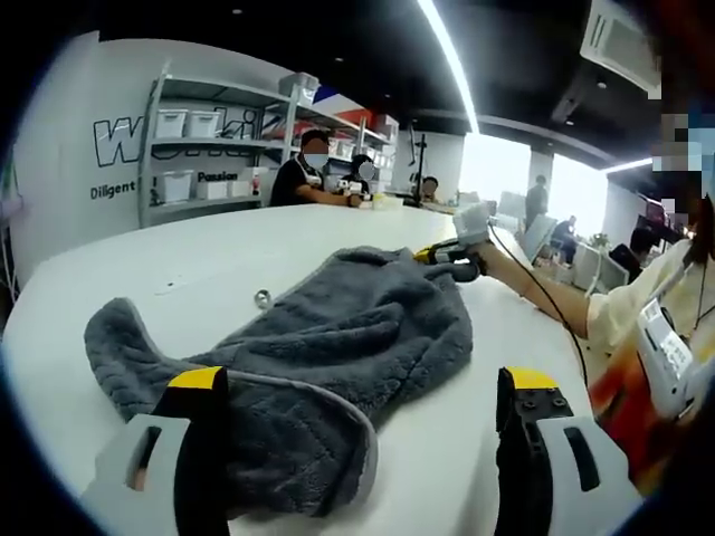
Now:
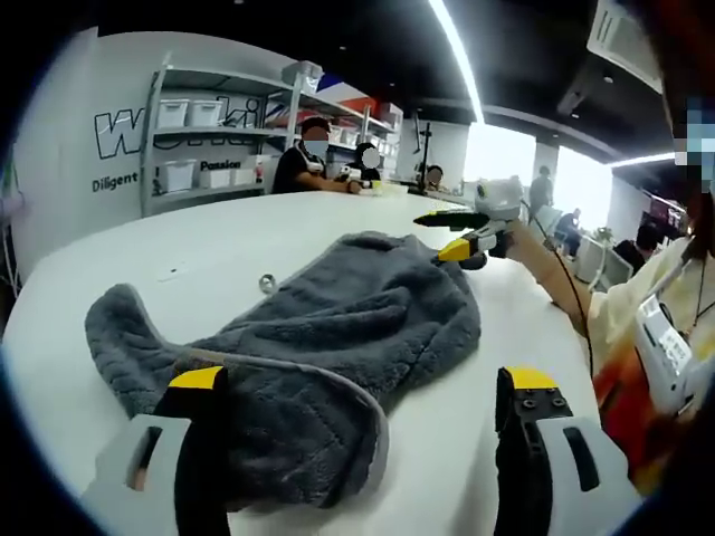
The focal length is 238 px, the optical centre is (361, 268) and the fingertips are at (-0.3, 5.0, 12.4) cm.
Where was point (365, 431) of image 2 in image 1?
[356, 446]
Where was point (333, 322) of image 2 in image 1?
[326, 338]
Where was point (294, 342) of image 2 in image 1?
[288, 358]
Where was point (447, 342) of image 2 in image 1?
[438, 357]
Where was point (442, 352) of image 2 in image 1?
[434, 367]
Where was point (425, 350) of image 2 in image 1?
[416, 365]
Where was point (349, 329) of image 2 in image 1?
[341, 346]
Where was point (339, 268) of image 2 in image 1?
[333, 283]
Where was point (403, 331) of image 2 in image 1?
[395, 346]
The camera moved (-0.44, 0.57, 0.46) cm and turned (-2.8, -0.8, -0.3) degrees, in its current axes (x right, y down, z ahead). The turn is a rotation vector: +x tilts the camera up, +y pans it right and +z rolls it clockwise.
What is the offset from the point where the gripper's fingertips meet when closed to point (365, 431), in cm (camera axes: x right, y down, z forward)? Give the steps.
Match in image 1: (356, 446)
Lens distortion: too large to triangulate
Estimated depth ≈ 10.2 cm
Right of the camera ≈ 0.2 cm
Down from the camera ≈ 8.5 cm
From the fingertips = (right, down, depth) - fingertips = (0.2, 8.5, 10.2) - (-0.3, 5.0, 12.4) = (0.5, 3.5, -2.2) cm
Is that point where the fingertips would close? no
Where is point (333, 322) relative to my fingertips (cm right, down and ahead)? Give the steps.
Match in image 1: (326, 338)
Lens distortion: small
With the camera's turn undone = (326, 338) rotated by (2.8, 0.8, 0.3) degrees = (329, 325)
Shift in x = 329 - 333 = -4 px, too small to triangulate
Estimated depth ≈ 19.9 cm
Right of the camera = (x - centre x) · depth / focal length = (333 - 361) · 19.9 / 238 = -2.3 cm
Down from the camera = (y - centre y) · depth / focal length = (322 - 268) · 19.9 / 238 = 4.5 cm
From the fingertips = (right, down, depth) - fingertips = (-2.3, 4.5, 19.9) - (-0.3, 5.0, 12.4) = (-2.0, -0.5, 7.5) cm
Is that point where the fingertips would close? no
